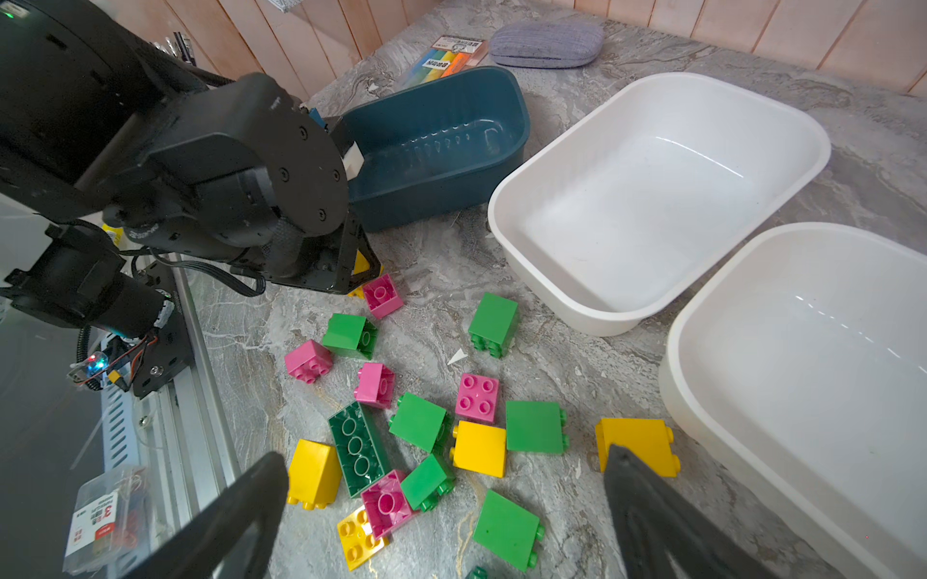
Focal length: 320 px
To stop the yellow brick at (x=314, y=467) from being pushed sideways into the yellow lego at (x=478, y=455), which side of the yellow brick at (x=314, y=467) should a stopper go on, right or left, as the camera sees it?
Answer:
right
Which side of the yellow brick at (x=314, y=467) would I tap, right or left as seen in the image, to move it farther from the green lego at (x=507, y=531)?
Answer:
right
